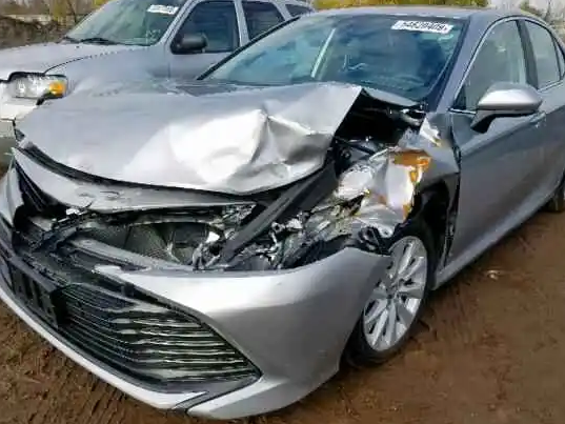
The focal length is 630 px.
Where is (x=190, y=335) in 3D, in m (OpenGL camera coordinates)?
(-0.32, -0.42, -2.16)

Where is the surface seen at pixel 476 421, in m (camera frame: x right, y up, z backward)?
(0.81, -0.87, -2.59)

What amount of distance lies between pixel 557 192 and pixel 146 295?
4.02 m

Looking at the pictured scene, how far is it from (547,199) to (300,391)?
10.6 feet

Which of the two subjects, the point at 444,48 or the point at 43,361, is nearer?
the point at 43,361

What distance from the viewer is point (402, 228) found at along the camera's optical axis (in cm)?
268

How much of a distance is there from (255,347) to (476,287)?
2123 millimetres

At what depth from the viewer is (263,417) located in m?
2.56

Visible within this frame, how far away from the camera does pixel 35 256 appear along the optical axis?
2470 mm

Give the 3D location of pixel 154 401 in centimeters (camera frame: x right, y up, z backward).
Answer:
(-44, -65, -216)

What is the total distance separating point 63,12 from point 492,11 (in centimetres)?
2189

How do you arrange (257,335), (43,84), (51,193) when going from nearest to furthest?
1. (257,335)
2. (51,193)
3. (43,84)

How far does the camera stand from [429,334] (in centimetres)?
324

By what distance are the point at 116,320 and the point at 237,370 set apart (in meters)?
0.46

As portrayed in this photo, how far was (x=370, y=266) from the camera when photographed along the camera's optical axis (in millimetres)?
2372

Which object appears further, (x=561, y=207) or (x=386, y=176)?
(x=561, y=207)

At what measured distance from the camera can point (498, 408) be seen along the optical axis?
105 inches

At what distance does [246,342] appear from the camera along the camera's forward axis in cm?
213

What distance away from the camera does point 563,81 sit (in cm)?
463

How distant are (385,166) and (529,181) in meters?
1.95

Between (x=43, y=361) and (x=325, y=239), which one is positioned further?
(x=43, y=361)

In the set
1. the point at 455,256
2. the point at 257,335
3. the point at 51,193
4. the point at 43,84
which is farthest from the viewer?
the point at 43,84

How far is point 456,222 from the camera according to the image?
10.3 feet
